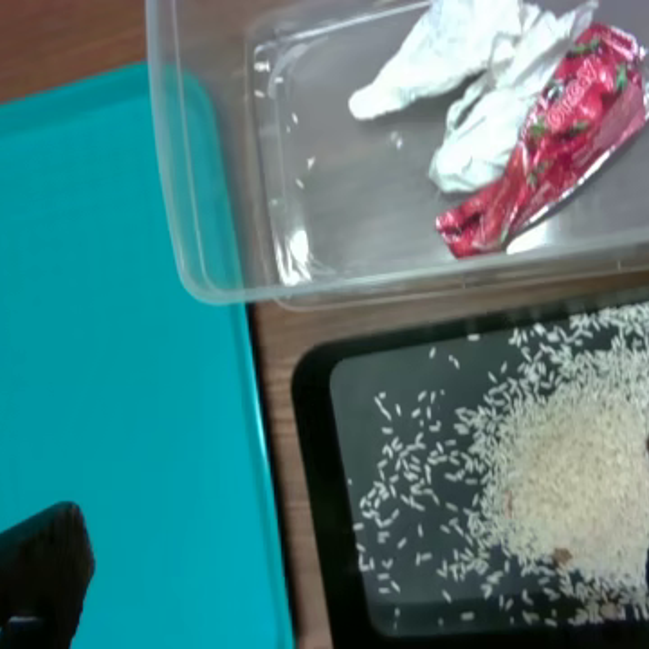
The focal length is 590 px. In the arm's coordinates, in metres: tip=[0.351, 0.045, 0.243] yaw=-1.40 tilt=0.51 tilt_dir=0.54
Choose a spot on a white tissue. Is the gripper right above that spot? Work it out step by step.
White tissue: at (482, 136)
Going straight down, the gripper lands at: (453, 400)
Gap right in the picture ≈ 0.017 m
Gap up in the picture ≈ 0.141 m
Picture right, in the arm's axes = (cos(yaw), sin(yaw)) = (cos(-1.40), sin(-1.40)) = (0.170, -0.985)
Picture up, in the arm's axes = (-sin(yaw), cos(yaw)) = (0.985, 0.170)
Move = gap right * picture right + gap up * picture up = 0.017 * (0.170, -0.985) + 0.141 * (0.985, 0.170) = (0.142, 0.007) m
Goal = tip + move = (0.351, 0.045) + (0.142, 0.007) = (0.493, 0.052) m
Length of the move = sqrt(0.142^2 + 0.007^2) = 0.142 m
Lined up (within 0.02 m)? 0.142 >= 0.02, so no
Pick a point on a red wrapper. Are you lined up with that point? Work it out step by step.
Red wrapper: at (594, 109)
Going straight down, the gripper lands at: (453, 400)
Gap right in the picture ≈ 0.071 m
Gap up in the picture ≈ 0.147 m
Picture right, in the arm's axes = (cos(yaw), sin(yaw)) = (cos(-1.40), sin(-1.40)) = (0.170, -0.985)
Picture up, in the arm's axes = (-sin(yaw), cos(yaw)) = (0.985, 0.170)
Move = gap right * picture right + gap up * picture up = 0.071 * (0.170, -0.985) + 0.147 * (0.985, 0.170) = (0.157, -0.045) m
Goal = tip + move = (0.351, 0.045) + (0.157, -0.045) = (0.508, 0.000) m
Length of the move = sqrt(0.157^2 + (-0.045)^2) = 0.163 m
Lined up (within 0.02 m)? 0.163 >= 0.02, so no
